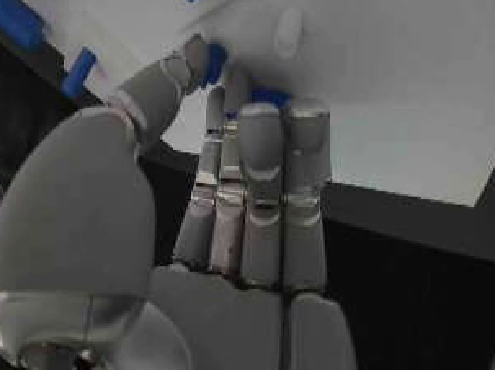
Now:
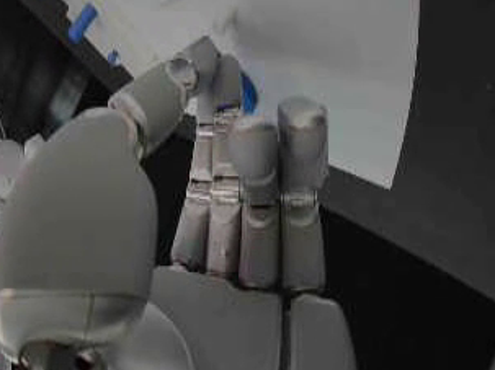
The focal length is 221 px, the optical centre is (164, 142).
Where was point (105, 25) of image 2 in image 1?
[107, 72]
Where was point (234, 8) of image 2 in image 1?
[301, 14]
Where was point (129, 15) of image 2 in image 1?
[137, 54]
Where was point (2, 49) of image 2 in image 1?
[5, 112]
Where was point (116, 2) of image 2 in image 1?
[119, 40]
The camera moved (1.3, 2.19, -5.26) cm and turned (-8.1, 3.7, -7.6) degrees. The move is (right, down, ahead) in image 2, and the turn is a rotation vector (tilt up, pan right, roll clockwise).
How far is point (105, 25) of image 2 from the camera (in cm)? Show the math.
In image 1: (107, 72)
Lens distortion: too large to triangulate
Estimated depth ≈ 25.3 cm
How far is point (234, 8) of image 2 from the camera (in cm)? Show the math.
In image 1: (301, 14)
Lens distortion: too large to triangulate
Estimated depth ≈ 12.7 cm
